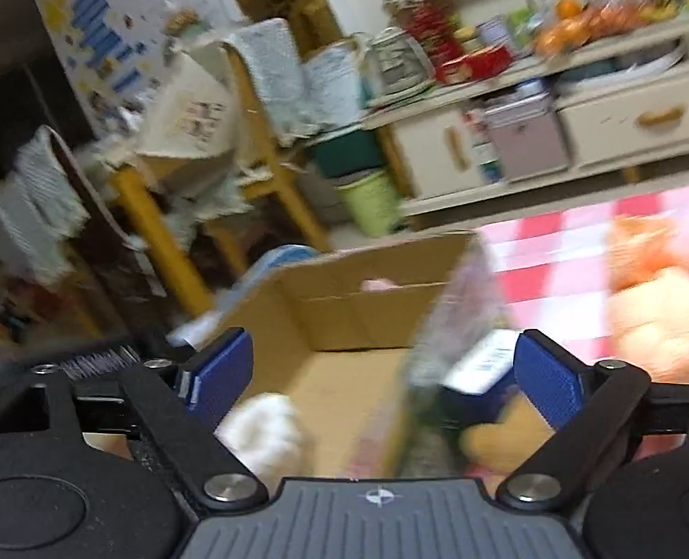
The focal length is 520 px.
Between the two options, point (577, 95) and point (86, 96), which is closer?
point (577, 95)

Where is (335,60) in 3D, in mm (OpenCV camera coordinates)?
(-42, -768, 1743)

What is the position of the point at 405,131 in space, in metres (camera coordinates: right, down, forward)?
(0.184, -0.453, 1.561)

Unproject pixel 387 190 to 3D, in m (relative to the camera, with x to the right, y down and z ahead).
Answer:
(0.148, -0.304, 1.779)

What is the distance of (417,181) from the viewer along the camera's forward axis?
1.648 metres

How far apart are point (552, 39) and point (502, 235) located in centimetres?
104.0

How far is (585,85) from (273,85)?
100.9 cm

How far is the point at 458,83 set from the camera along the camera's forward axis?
1.438 m

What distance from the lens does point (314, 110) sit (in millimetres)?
1824

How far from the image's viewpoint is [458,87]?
139.5 cm

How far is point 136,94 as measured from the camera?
8.548ft

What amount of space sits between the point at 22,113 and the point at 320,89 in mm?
3044

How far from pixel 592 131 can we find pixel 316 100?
100.4cm

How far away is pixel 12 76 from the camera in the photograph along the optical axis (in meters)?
3.382

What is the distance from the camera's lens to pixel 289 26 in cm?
185.2

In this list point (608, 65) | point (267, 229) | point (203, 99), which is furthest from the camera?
point (267, 229)

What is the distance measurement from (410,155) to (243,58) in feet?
2.082

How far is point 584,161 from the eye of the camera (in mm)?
1320

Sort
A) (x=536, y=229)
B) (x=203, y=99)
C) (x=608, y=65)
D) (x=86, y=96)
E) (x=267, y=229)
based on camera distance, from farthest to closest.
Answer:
(x=86, y=96) → (x=267, y=229) → (x=203, y=99) → (x=608, y=65) → (x=536, y=229)

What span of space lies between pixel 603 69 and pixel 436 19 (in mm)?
562

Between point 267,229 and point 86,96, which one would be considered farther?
point 86,96

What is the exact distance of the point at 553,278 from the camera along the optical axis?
0.363 m

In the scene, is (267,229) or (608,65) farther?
(267,229)
